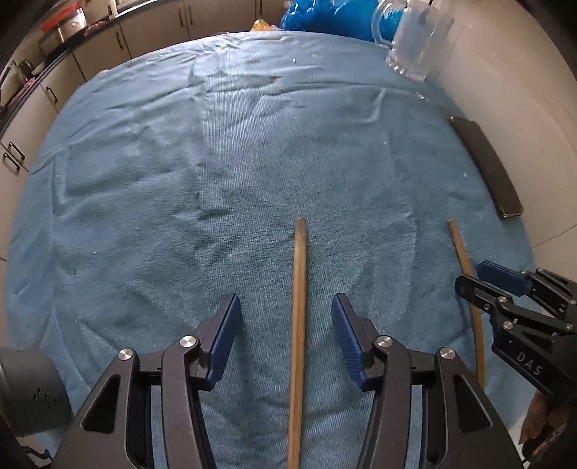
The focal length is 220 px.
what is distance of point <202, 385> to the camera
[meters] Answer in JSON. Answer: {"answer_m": 0.063}
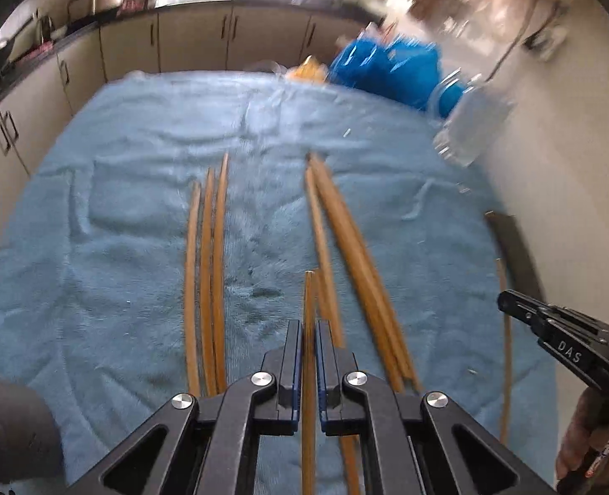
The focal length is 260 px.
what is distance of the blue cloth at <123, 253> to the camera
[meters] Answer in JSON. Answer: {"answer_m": 0.172}
